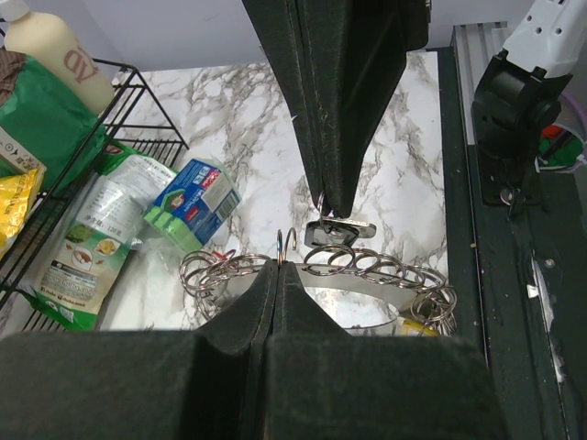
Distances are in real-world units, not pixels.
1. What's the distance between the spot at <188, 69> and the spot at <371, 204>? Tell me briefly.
I'd say 54.1 cm.
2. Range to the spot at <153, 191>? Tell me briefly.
51.2 cm, roughly.
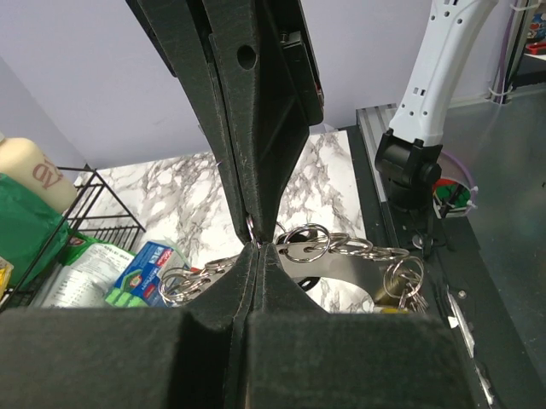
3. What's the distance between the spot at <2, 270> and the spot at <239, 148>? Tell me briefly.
I'd say 43.4 cm.
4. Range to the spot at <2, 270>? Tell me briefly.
41.4 cm, roughly.
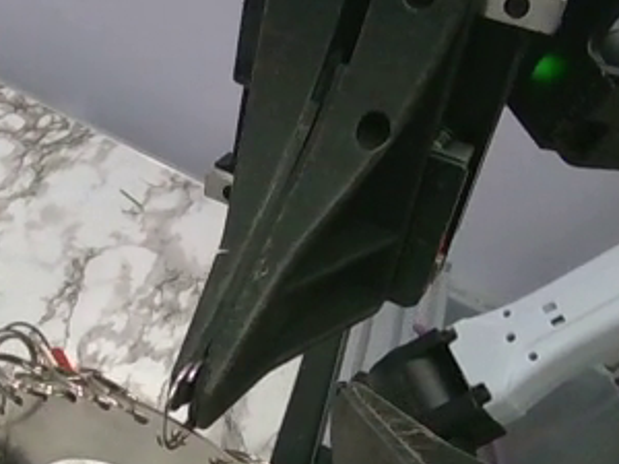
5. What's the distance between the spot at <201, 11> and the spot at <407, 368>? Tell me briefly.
I'd say 40.3 cm.
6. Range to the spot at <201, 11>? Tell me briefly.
76.9 cm, roughly.
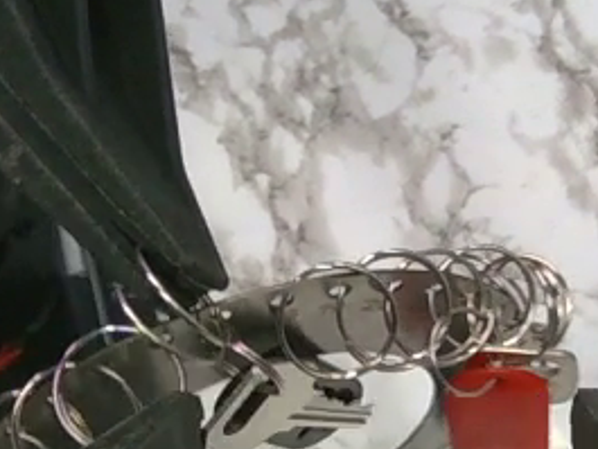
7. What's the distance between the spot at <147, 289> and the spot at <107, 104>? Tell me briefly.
I'd say 3.6 cm.
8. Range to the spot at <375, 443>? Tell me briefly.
48.0 cm, roughly.
